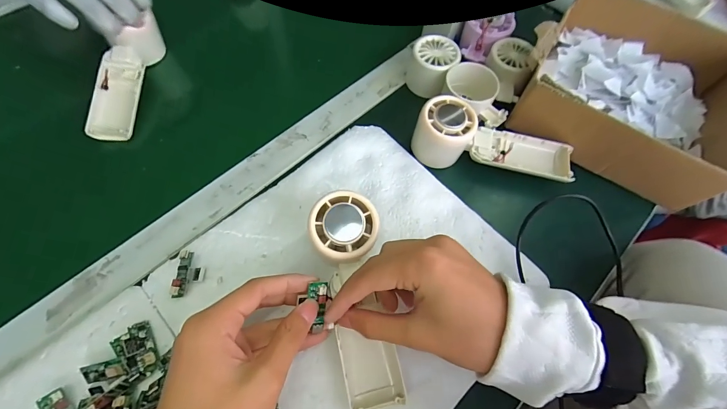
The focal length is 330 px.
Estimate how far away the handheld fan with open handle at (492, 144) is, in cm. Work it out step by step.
Opposite edges: (413, 131), (572, 147)
Physical span ≈ 16.3 cm
Span in the image = √((572 − 413)² + (147 − 131)²) = 160 px
Distance = focal length × physical span / span in the image = 330 × 16.3 / 160 = 33.6 cm
